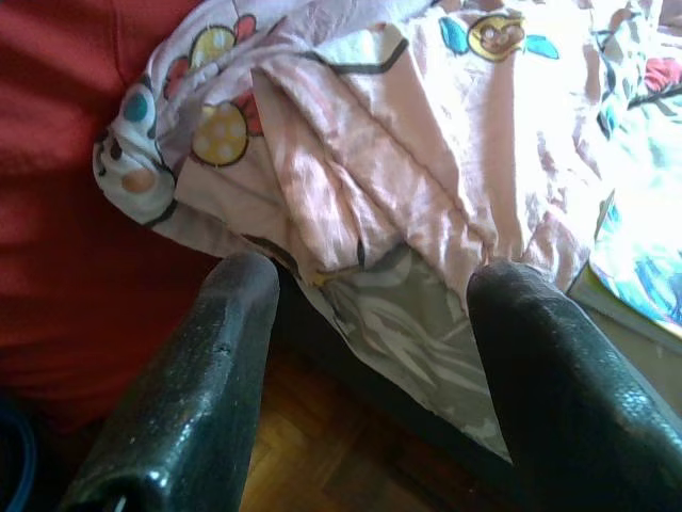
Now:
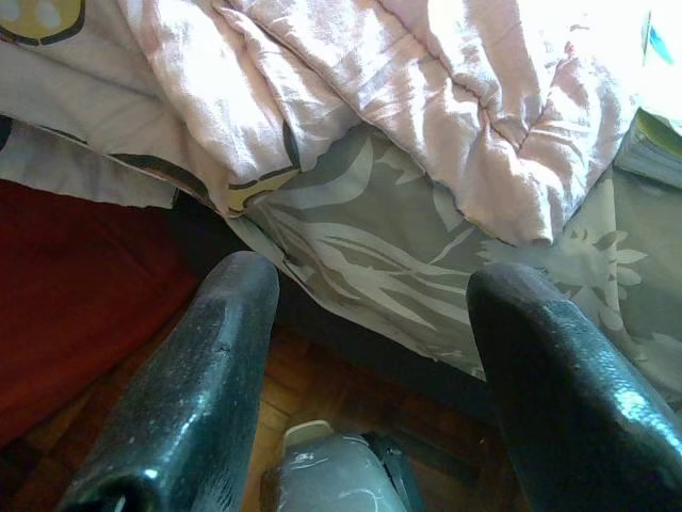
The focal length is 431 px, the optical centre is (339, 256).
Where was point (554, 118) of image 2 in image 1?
[529, 261]
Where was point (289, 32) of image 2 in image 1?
[370, 184]
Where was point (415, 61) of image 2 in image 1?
[445, 211]
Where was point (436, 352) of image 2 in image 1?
[436, 407]
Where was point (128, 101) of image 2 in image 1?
[260, 205]
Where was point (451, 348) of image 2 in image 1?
[447, 405]
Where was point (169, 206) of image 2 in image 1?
hidden
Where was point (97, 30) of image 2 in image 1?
[250, 161]
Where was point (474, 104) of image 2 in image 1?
[480, 244]
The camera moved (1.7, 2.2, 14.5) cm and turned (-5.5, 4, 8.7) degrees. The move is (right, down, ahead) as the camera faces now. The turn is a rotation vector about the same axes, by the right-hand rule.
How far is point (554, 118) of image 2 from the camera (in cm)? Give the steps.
Same point in image 1: (529, 261)
Lens distortion: small
Corrected for the turn = (529, 261) rotated by (5.5, -4, -8.7) degrees = (491, 194)
Disparity in y = 194 - 118 = 76 px
Pixels from centre = 194 - 256 = -62 px
Depth = (focal length · move down - pixels from centre · move ahead) / disparity = (431 · 2.2 - (-62) · 14.5) / 76 = (948.2 - (-899)) / 76 = 1847.2 / 76 = 24.3 cm
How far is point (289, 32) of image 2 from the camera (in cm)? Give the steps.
Same point in image 1: (370, 184)
Lens distortion: small
Corrected for the turn = (370, 184) rotated by (5.5, -4, -8.7) degrees = (326, 139)
Disparity in y = 139 - 32 = 107 px
Pixels from centre = 139 - 256 = -117 px
Depth = (focal length · move down - pixels from centre · move ahead) / disparity = (431 · 2.2 - (-117) · 14.5) / 107 = (948.2 - (-1696.5)) / 107 = 2644.7 / 107 = 24.7 cm
